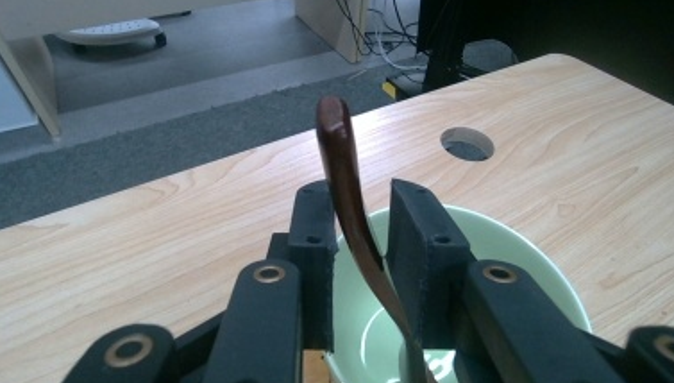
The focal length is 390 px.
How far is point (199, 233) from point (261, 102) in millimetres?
1200

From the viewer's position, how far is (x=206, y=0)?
3.951ft

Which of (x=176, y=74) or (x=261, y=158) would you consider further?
(x=176, y=74)

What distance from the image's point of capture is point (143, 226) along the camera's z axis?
10.96 inches

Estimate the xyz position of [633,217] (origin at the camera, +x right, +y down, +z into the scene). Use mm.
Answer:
(233, 21, 313)

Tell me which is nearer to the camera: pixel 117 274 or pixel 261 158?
pixel 117 274

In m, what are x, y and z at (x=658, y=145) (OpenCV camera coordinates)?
(0.306, -0.043, 0.379)

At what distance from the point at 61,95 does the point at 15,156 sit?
0.334 meters

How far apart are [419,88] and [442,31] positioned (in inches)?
9.19

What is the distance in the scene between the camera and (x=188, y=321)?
0.232 metres

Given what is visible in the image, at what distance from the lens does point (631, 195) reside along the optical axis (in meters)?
0.330

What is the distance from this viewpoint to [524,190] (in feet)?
1.073

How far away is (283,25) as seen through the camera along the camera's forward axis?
1.859 meters

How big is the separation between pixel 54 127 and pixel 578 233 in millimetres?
1446

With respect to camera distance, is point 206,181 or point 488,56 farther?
point 488,56

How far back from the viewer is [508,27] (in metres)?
1.439

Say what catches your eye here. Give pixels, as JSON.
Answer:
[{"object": "dark spoon", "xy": [353, 237]}]

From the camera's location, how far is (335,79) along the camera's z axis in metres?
1.545
